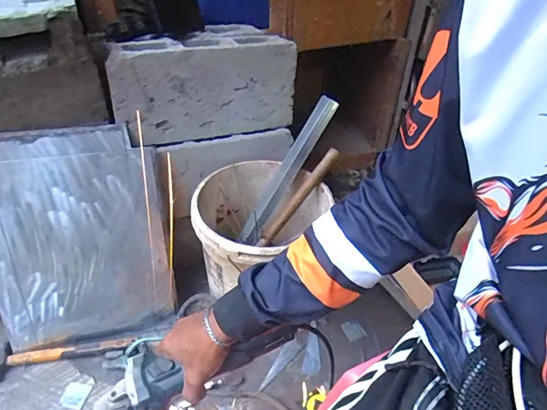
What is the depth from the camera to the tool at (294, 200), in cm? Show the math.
Edge pixels: (337, 150), (260, 247)
Physical span across the view ≈ 27.0 cm
Span in the image = sqrt((337 - 260)^2 + (247 - 150)^2) = 124 px
Focal length ≈ 390 px
Depth = focal length * physical span / span in the image = 390 * 27.0 / 124 = 84.9 cm
